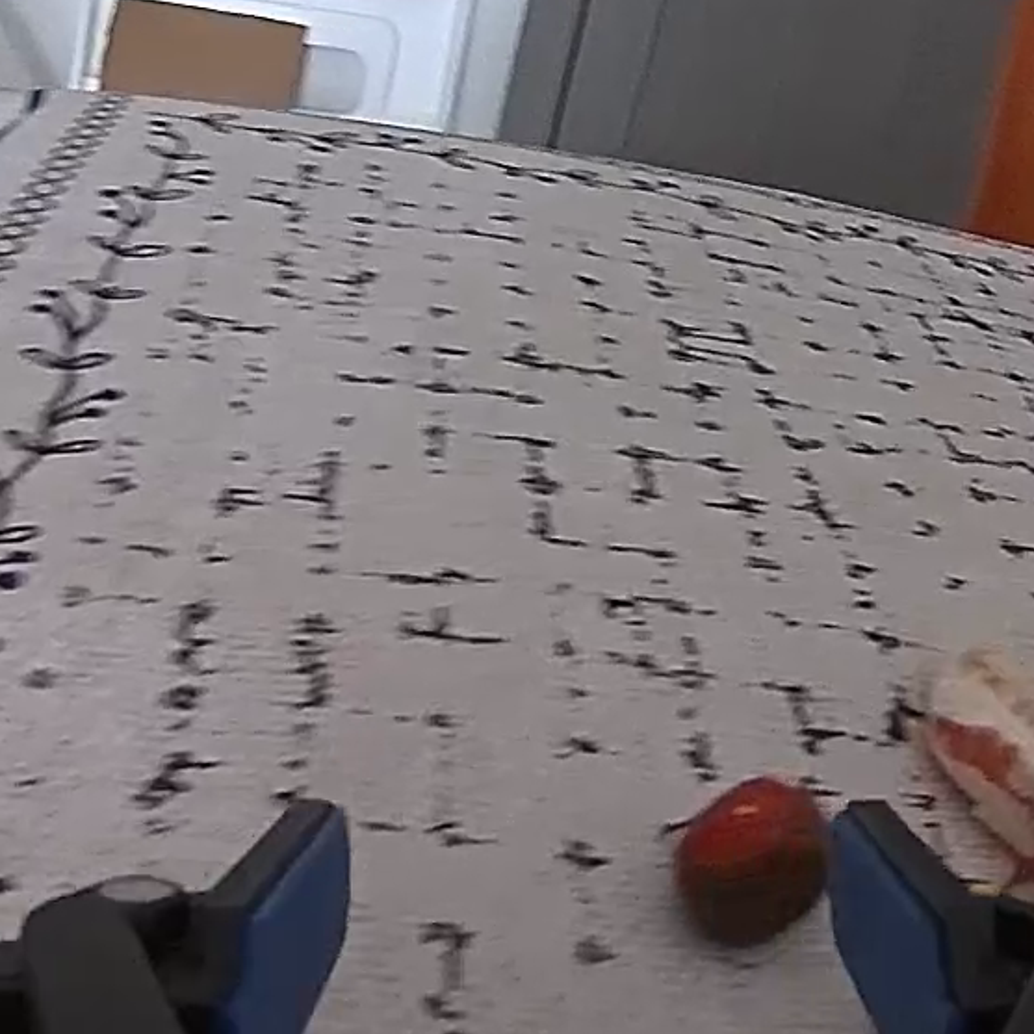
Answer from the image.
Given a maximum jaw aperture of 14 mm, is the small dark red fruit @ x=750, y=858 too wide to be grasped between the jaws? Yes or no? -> Yes
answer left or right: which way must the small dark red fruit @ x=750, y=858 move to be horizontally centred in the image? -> Left
